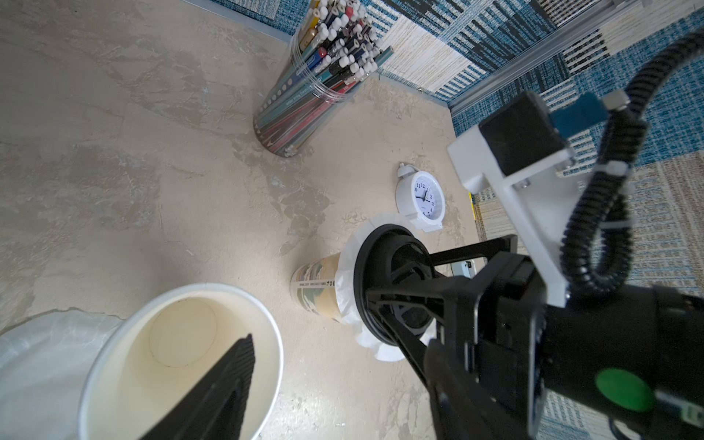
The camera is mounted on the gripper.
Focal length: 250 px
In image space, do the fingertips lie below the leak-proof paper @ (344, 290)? Yes.
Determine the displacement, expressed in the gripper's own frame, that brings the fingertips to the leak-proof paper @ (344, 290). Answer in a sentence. Measured from the fingertips in gripper coordinates, the leak-proof paper @ (344, 290) lies 0.1 inches to the right, 2.1 inches down and 3.5 inches forward.
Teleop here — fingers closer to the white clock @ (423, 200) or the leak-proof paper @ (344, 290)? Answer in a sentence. Weighing the white clock @ (423, 200) against the leak-proof paper @ (344, 290), the one closer to the hand is the leak-proof paper.
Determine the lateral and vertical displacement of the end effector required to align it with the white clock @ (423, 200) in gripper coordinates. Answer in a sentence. The alignment correction needed for the white clock @ (423, 200) in gripper coordinates is 6.7 inches to the right and 4.5 inches down.
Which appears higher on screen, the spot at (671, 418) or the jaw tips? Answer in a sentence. In the image, the jaw tips appear higher than the spot at (671, 418).
